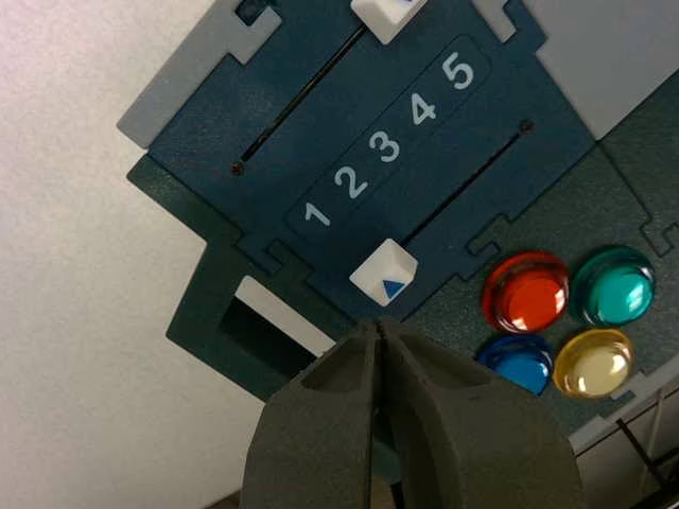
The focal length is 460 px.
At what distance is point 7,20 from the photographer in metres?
0.192

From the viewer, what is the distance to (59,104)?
0.676 ft

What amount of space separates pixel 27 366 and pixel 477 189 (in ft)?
0.844

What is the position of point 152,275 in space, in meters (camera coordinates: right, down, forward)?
(-0.098, 0.011, 0.243)

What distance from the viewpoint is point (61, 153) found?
0.703ft

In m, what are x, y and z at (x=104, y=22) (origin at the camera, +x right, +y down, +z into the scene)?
(-0.099, -0.098, 0.196)

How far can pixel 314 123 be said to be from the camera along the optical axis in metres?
0.135

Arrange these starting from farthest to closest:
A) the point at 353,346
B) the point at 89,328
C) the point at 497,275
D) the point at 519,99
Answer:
1. the point at 89,328
2. the point at 497,275
3. the point at 519,99
4. the point at 353,346

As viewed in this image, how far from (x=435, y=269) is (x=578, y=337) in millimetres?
68

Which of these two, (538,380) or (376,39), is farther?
(538,380)

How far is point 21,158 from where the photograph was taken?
0.700ft

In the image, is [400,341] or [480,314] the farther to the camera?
[480,314]

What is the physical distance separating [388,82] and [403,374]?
0.083 m

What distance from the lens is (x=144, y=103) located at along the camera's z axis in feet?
0.423

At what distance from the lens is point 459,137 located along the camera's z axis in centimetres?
14.2

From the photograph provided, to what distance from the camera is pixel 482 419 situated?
0.076m

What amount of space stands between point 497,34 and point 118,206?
0.185m

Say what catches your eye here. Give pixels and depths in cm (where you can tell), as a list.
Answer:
- twin white cap (388, 12)
- bottom slider (384, 273): 14.2 cm
